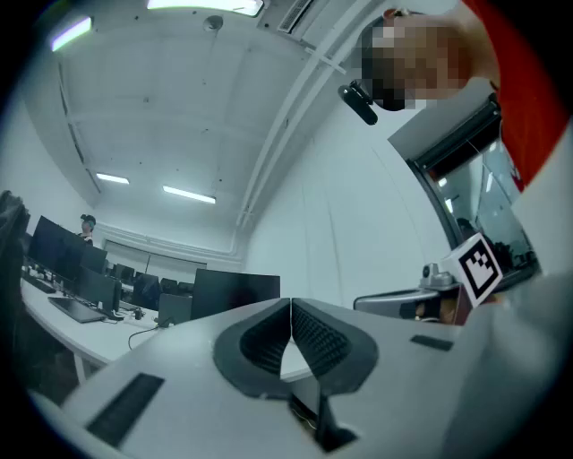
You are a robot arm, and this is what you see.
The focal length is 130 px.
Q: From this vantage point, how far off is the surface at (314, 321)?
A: The depth is 0.075 m.
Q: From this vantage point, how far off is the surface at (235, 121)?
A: The depth is 1.850 m.
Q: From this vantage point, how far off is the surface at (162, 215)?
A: The depth is 3.210 m.
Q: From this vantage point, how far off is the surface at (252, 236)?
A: The depth is 3.731 m.
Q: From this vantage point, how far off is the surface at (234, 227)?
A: The depth is 4.140 m.
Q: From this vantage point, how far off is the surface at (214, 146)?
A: The depth is 2.223 m.
